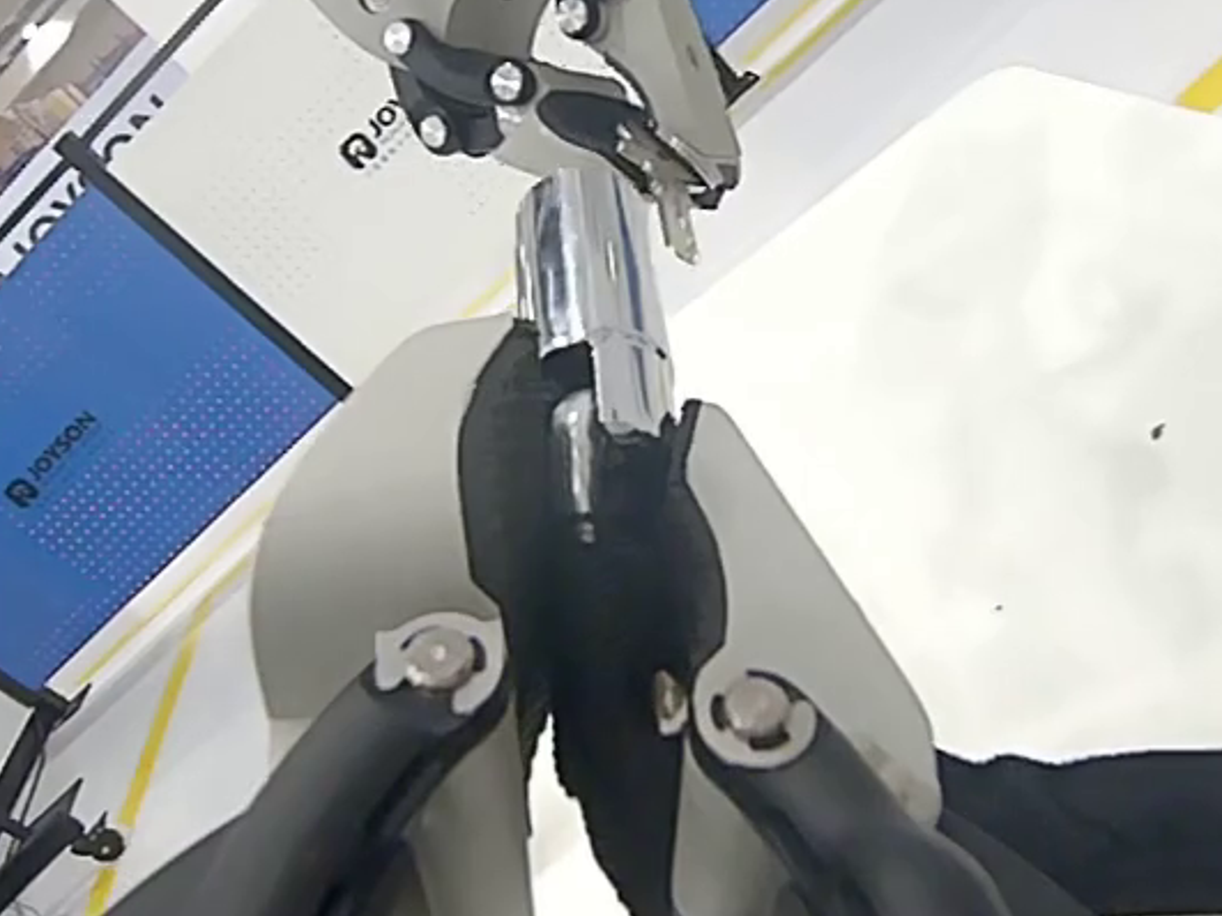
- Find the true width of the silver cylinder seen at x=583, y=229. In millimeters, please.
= 16
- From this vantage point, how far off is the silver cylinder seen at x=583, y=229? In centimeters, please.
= 13.2
